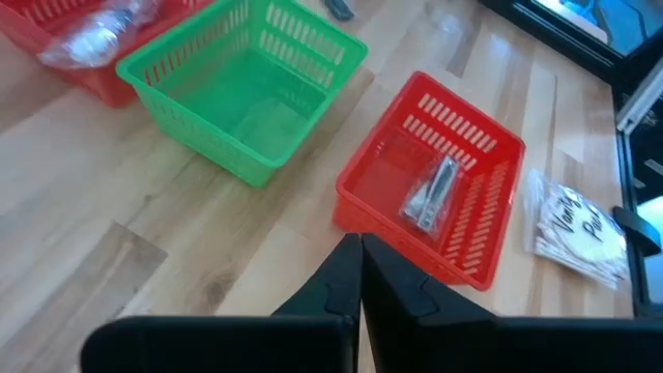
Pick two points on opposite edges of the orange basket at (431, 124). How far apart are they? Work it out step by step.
True size ~ 11.1 cm
Opposite edges: (364, 141), (508, 218)
Size in pixels = sqrt((508 - 364)**2 + (218 - 141)**2) = 163 px
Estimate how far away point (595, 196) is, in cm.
38.1
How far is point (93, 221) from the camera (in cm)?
20.8
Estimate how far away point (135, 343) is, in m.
0.034
